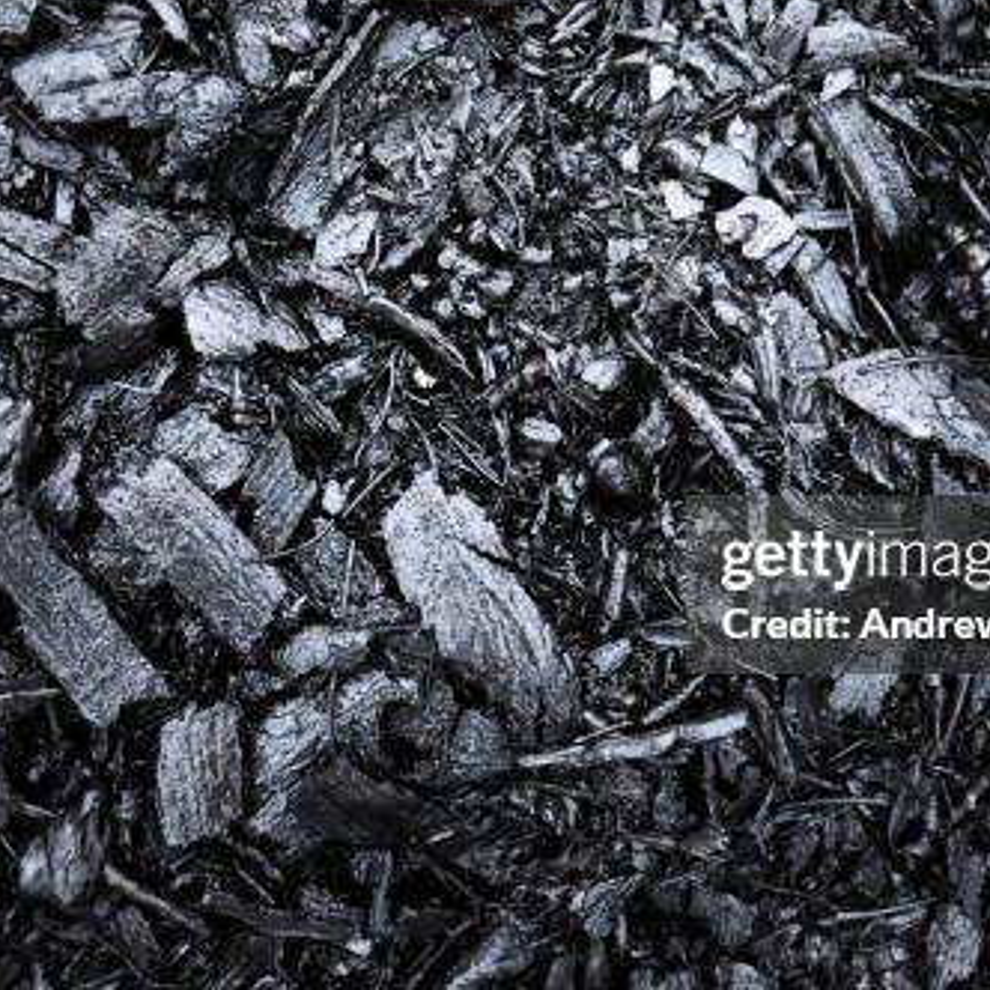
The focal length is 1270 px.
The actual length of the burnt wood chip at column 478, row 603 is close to 6.2 centimetres.
